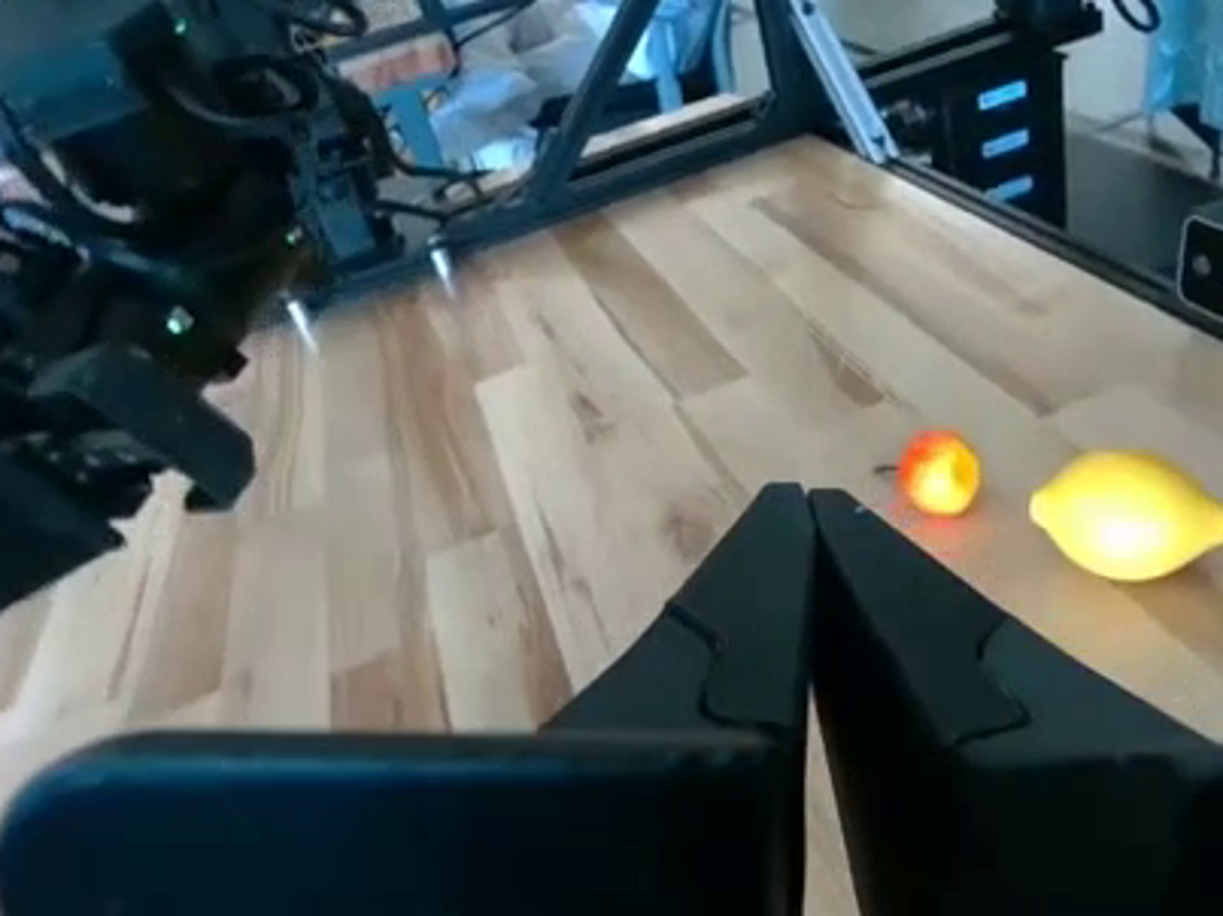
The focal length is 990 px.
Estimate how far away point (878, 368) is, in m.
0.49
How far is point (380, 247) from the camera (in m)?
0.74
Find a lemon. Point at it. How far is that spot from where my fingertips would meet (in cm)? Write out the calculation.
Where the fingertips would meet: at (804, 551), depth ≈ 11.0 cm
Lemon: at (1121, 508), depth ≈ 32.1 cm
Forward = object depth - fingertip depth = 32.1 - 11.0 = 21.1 cm
Right of the fingertips ≈ 12.3 cm
Down from the fingertips ≈ 2.3 cm
Straight-line distance = sqrt(forward^2 + right^2 + down^2) = sqrt(21.1^2 + 12.3^2 + 2.3^2) = 24.5 cm
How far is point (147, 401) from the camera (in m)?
0.26
